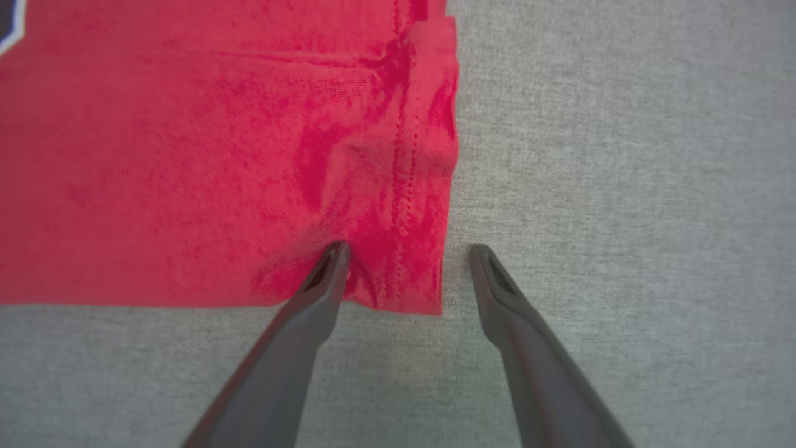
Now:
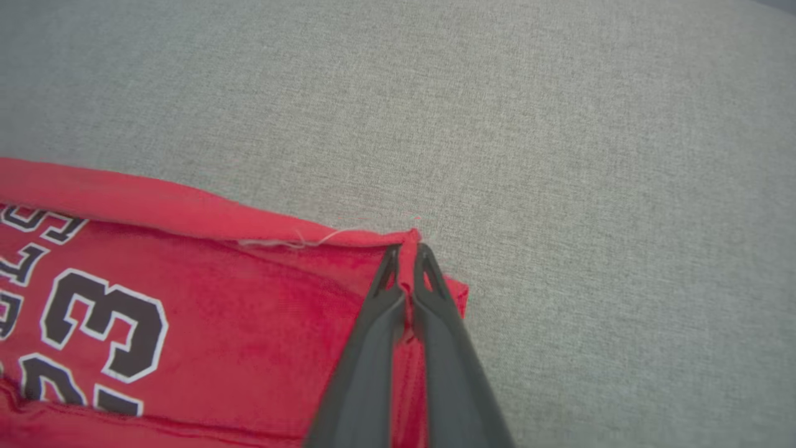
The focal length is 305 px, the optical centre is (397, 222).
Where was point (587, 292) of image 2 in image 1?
[665, 140]
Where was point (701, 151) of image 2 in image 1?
out of view
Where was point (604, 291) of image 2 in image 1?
[684, 137]
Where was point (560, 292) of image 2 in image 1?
[634, 144]
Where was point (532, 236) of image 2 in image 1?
[593, 69]
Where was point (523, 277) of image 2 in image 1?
[587, 129]
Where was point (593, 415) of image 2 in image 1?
[675, 291]
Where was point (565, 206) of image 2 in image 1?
[631, 26]
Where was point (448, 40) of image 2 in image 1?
out of view
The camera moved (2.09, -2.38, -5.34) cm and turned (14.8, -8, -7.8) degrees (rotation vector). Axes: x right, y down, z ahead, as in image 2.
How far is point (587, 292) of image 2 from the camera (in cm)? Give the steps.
In image 1: (665, 140)
Lens distortion: small
Corrected for the turn = (665, 140) rotated by (-14.8, 8, 7.8) degrees = (749, 259)
Parallax in x = 749 - 587 = 162 px
Pixels from centre = 749 - 397 = 352 px
Depth = (focal length * move right - pixels from centre * move ahead) / parallax = (305 * 2.09 - 352 * (-5.34)) / 162 = (637.45 - (-1879.68)) / 162 = 2517.13 / 162 = 15.5 cm
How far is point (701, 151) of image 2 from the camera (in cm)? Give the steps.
In image 1: out of view, so can't triangulate
Depth by eye ≈ 17.4 cm
